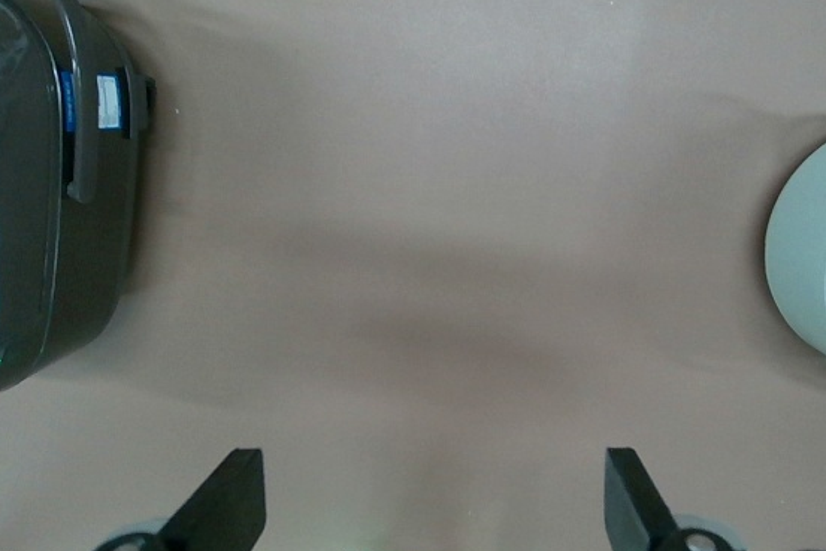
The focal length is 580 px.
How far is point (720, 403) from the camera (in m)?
0.626
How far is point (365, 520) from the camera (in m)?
0.672
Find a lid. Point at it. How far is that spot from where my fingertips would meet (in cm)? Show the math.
Where the fingertips would meet: at (435, 461), depth ≈ 16.4 cm
Lid: at (24, 87), depth ≈ 42.9 cm
Forward = object depth - fingertip depth = 42.9 - 16.4 = 26.5 cm
Right of the fingertips ≈ -32.4 cm
Down from the fingertips ≈ -17.8 cm
Total distance = √(forward² + right² + down²) = √(26.5² + (-32.4)² + (-17.8)²) = 45.5 cm
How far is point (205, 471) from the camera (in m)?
0.665
